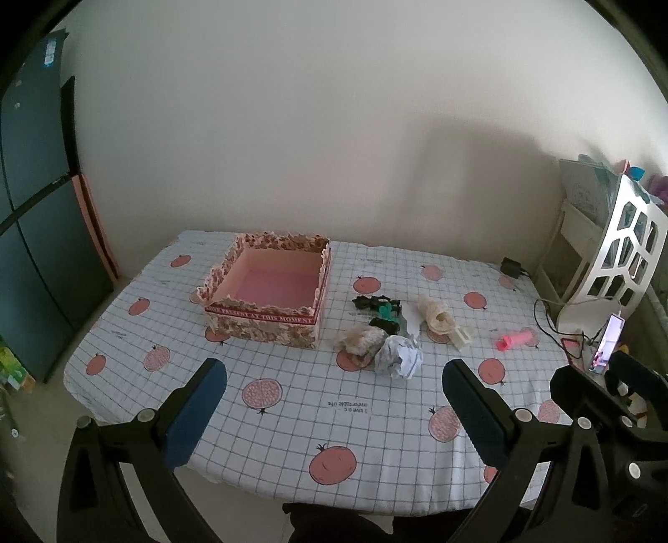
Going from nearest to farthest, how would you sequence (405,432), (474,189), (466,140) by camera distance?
(405,432), (466,140), (474,189)

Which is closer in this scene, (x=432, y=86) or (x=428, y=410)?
(x=428, y=410)

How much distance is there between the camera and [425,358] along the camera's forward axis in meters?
0.47

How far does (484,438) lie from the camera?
0.219ft

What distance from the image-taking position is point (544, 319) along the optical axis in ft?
1.76

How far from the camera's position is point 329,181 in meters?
0.74

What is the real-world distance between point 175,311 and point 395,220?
693 millimetres

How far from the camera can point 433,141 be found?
0.60 meters

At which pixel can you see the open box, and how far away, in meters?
(267,288), 0.621 meters

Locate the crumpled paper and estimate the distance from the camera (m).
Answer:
(398, 357), 0.394 m

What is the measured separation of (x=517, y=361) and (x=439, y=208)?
0.50m

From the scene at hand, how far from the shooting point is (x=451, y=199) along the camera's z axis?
0.70 meters

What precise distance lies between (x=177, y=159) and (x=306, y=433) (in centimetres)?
99.5

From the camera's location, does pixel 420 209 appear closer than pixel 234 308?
No

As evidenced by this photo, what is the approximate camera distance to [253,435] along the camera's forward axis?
1.162 ft

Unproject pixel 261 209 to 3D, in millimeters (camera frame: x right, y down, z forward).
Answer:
(-251, -274, 845)

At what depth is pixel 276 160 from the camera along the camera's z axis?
727 mm

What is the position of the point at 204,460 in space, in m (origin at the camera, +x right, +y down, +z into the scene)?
(-0.208, 0.281, 0.306)

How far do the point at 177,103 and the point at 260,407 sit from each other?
3.273 feet
